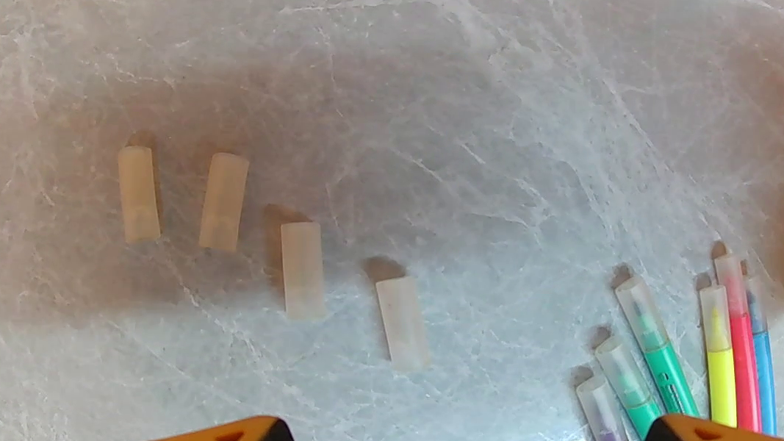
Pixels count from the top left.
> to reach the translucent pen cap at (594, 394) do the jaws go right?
yes
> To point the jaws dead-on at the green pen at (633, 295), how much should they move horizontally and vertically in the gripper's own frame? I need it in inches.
You'd move 3.7 inches right and 2.4 inches down.
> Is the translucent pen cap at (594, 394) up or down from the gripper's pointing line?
Shift down.
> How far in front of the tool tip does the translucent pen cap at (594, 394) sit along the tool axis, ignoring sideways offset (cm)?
About 7.7 centimetres along the axis.
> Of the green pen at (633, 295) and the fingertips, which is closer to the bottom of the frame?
The fingertips are closer to the bottom edge than the green pen at (633, 295).
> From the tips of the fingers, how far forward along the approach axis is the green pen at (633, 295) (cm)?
About 11.0 centimetres.
